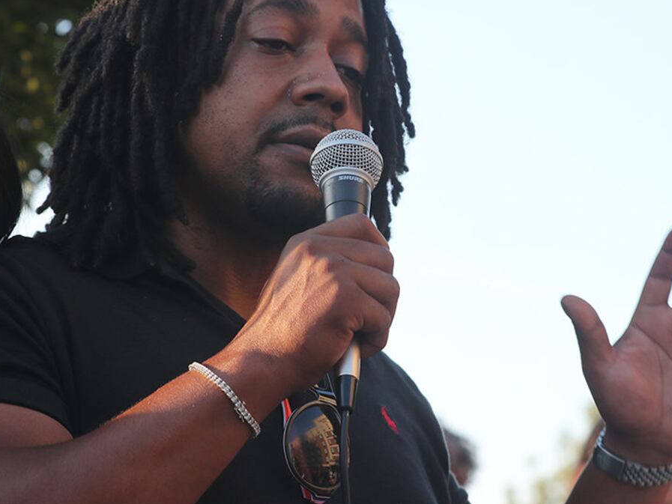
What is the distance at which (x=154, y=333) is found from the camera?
265 centimetres

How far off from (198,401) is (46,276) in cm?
61

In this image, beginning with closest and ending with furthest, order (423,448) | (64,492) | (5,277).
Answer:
(64,492)
(5,277)
(423,448)

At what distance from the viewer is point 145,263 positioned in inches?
112

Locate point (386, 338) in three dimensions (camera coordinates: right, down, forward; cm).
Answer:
(9, 15, 236)

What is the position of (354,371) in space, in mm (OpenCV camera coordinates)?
(33, 212, 2371)

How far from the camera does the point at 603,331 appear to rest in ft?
10.0

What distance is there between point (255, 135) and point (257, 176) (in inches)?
3.9

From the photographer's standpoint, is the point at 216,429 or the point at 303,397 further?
the point at 303,397

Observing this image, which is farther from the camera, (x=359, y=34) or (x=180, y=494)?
(x=359, y=34)

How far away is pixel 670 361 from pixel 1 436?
1.55m

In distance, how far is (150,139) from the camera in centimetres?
316

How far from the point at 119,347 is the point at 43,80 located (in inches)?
178

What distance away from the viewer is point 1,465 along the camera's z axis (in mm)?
2130

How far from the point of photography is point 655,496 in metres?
3.07

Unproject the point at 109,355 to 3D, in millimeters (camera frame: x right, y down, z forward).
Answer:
(-435, 199, 2547)

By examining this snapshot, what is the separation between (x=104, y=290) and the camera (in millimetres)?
2719

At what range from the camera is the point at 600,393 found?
3.00 meters

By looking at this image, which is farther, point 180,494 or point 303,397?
point 303,397

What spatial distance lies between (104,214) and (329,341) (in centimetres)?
99

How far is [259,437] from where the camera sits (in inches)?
102

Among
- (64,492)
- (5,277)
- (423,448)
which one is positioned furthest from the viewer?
(423,448)

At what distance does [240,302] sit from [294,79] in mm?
520
